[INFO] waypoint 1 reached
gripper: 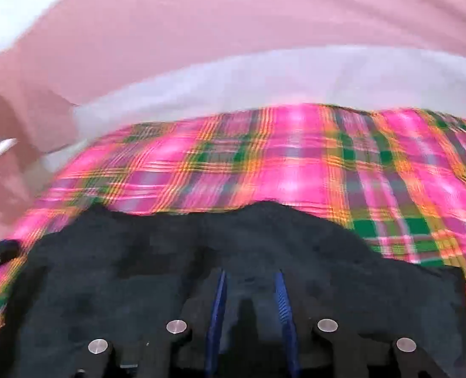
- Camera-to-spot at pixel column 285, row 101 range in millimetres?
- around 648 mm
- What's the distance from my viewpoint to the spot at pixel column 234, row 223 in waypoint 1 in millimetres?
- around 224 mm
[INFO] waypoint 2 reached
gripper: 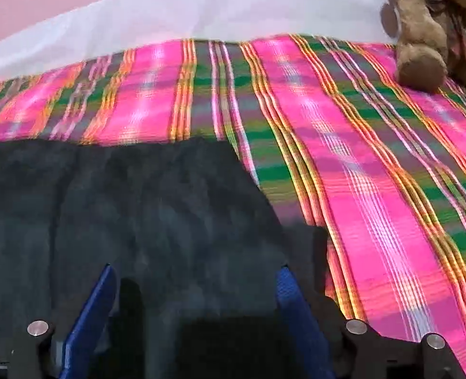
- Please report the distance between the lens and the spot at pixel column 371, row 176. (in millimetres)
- around 313 mm
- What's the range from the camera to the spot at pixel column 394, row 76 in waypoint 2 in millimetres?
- around 524 mm
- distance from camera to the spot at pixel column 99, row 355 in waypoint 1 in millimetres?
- around 57 mm
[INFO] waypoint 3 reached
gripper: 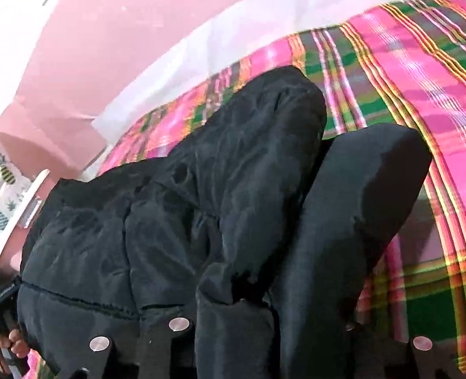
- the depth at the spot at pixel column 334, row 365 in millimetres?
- around 61 mm
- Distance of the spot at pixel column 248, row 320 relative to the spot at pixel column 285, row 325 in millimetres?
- around 12 mm
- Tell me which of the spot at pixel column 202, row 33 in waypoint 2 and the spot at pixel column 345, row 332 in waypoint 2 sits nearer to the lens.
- the spot at pixel column 345, row 332 in waypoint 2
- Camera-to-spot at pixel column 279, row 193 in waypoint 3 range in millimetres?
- around 104 mm
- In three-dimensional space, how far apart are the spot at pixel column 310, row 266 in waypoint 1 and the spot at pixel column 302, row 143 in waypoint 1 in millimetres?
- around 352 mm
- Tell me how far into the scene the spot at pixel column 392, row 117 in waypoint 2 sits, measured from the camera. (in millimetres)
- around 415 mm
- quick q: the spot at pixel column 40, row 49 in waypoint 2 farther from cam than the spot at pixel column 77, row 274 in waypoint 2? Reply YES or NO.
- YES
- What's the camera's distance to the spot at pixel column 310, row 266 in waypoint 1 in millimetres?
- around 178 mm
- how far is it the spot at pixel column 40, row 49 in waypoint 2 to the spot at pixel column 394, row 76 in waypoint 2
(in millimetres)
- around 884 mm
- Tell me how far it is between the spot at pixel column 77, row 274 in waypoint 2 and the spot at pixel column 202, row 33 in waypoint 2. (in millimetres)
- around 673 mm
